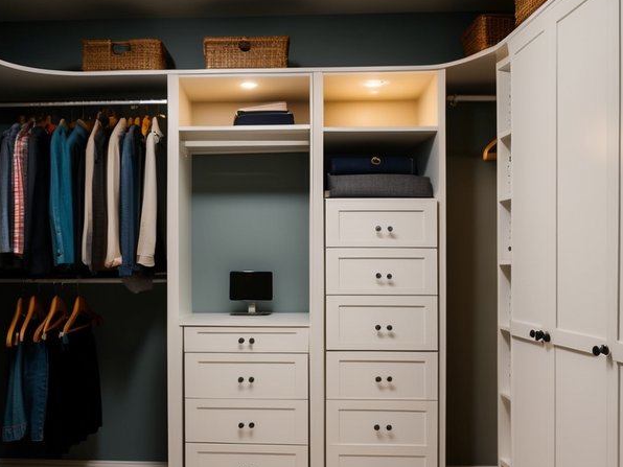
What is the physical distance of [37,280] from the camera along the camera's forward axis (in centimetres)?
311

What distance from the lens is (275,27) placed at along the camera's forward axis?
3.60m

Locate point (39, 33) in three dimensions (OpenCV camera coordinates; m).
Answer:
(-1.55, -1.13, 3.53)

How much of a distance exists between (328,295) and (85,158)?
4.41 ft

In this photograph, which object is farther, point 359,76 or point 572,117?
point 359,76

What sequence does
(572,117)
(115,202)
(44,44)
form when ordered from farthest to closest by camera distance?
1. (44,44)
2. (115,202)
3. (572,117)

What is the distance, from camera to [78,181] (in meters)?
3.03

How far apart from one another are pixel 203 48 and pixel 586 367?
243 cm

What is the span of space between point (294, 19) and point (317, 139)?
89 centimetres

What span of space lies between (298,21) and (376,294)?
1591 mm

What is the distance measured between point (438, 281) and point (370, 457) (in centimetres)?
88

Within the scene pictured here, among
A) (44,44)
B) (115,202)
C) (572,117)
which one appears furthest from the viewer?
(44,44)

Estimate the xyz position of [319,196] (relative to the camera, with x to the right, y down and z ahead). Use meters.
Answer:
(0.03, -0.17, 3.09)

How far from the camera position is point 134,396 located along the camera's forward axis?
3.49 metres

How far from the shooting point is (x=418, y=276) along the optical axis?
3.10 m

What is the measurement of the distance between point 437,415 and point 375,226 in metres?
0.92

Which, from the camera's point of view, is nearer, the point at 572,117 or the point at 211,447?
the point at 572,117

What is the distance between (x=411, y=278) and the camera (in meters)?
3.10

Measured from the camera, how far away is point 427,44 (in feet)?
12.0

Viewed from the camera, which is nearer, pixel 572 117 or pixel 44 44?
pixel 572 117

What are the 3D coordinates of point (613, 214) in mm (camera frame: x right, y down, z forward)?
(800, -48, 1868)

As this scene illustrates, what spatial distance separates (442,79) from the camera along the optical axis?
3.17m

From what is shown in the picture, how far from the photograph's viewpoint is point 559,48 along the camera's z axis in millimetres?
2227
